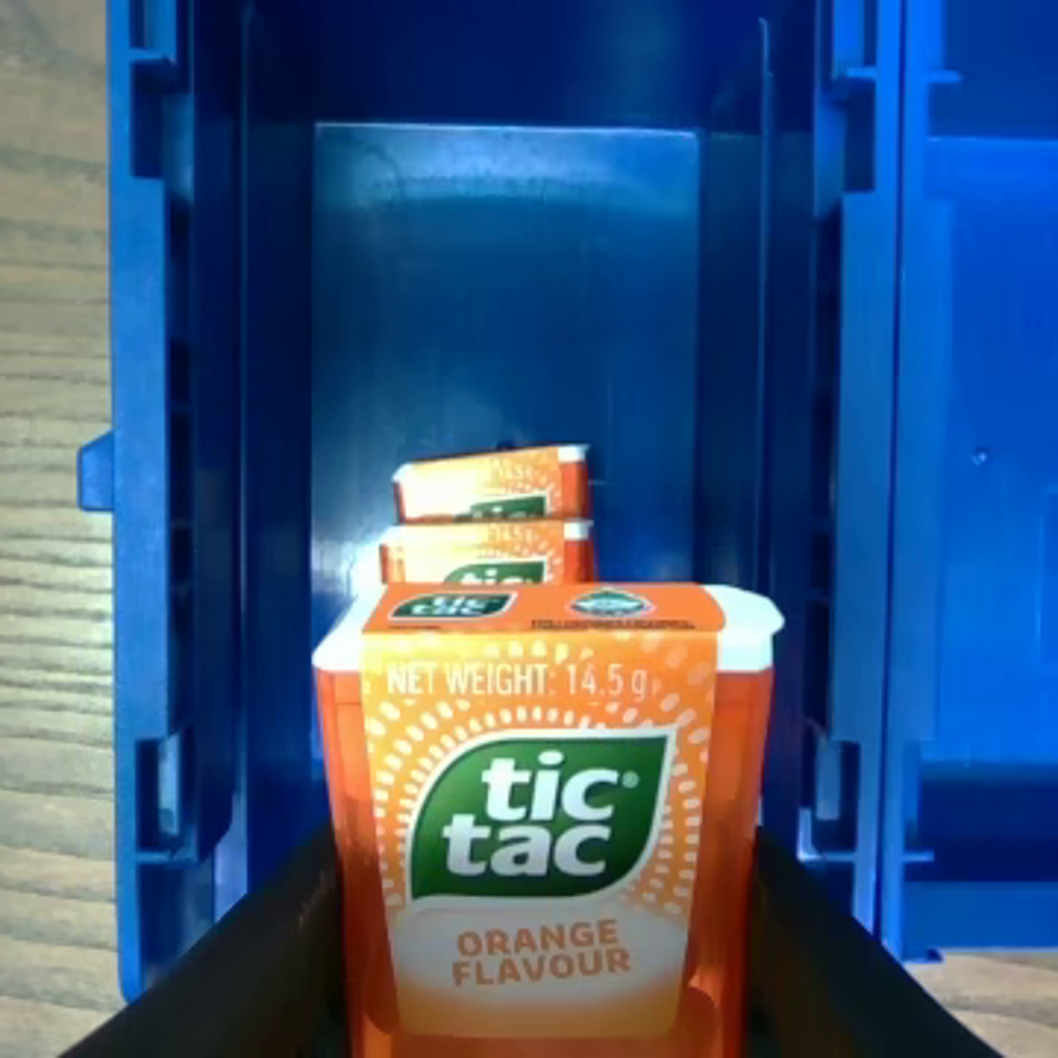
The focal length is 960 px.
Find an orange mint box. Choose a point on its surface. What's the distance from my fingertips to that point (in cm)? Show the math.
Where the fingertips would meet: pixel (528, 884), depth ≈ 9.6 cm
Orange mint box: pixel (542, 709), depth ≈ 7.8 cm
Forward = object depth − fingertip depth = 7.8 − 9.6 = -1.8 cm
Right of the fingertips ≈ 0.1 cm
Down from the fingertips ≈ -2.1 cm
Total distance = √(forward² + right² + down²) = √((-1.8)² + 0.1² + (-2.1)²) = 2.8 cm
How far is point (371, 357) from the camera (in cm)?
19.9
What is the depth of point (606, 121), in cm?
19.6
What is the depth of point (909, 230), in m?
0.117
